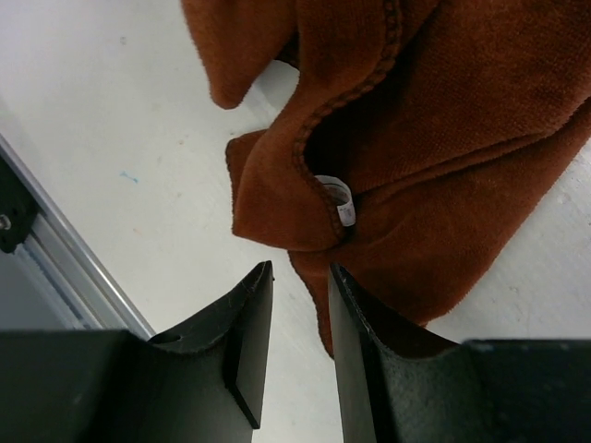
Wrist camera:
Relative to the camera, where is the white care label? Axes are x right, y down, z forward; units are centimetres.
=> (1.4, -1.4, 14.3)
